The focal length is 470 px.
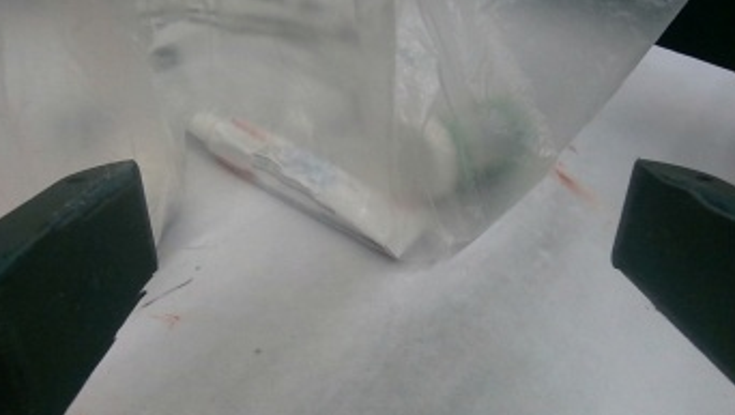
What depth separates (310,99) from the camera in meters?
0.271

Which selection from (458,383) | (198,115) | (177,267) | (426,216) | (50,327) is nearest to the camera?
(50,327)

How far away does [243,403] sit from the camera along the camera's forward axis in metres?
0.159

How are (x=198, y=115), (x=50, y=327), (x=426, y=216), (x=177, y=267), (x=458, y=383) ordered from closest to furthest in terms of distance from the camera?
(x=50, y=327)
(x=458, y=383)
(x=177, y=267)
(x=426, y=216)
(x=198, y=115)

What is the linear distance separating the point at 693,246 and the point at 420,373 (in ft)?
0.390

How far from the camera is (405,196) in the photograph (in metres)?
0.240

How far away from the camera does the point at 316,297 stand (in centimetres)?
19.0

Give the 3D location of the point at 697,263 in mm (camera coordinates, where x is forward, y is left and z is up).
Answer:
(71, -50, -8)

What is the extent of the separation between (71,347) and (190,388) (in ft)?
0.354

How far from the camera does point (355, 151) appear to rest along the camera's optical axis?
255 millimetres

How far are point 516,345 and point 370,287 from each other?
0.062 metres

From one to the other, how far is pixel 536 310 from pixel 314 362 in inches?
3.69

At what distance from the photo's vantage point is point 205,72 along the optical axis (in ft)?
0.928

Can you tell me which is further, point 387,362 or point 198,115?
point 198,115

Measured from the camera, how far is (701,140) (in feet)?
0.970

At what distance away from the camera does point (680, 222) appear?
0.239ft

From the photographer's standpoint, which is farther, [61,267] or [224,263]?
[224,263]

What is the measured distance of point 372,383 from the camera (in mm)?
167

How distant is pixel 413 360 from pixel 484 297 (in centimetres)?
4.3

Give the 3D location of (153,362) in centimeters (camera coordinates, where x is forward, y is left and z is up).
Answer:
(16.6, 7.7, -5.6)

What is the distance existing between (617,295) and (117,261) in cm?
20.0

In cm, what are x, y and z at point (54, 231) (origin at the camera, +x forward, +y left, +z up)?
(6.1, 4.2, -0.3)
